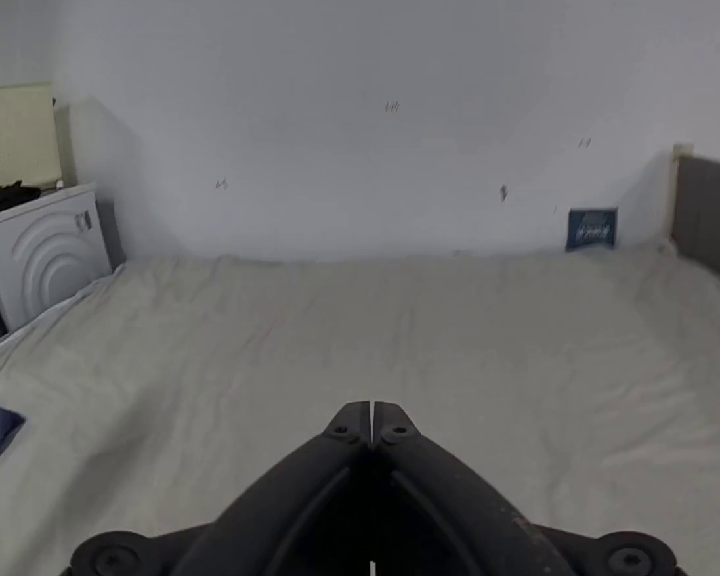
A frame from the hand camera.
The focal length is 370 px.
> Which is closer to where the photo was taken from, the surface at column 300, row 186 or the surface at column 546, row 122?
the surface at column 546, row 122
> Would the surface at column 444, row 177 be more than 2000 millimeters from the camera in this shot? (yes/no)
no
> Which is the more faraway one, the surface at column 348, row 180 or the surface at column 422, row 509?
the surface at column 348, row 180
> What's the depth of the surface at column 76, row 169 in this frame?
1395 millimeters
> What's the depth of the surface at column 433, row 106 in this frame?
1021 millimeters
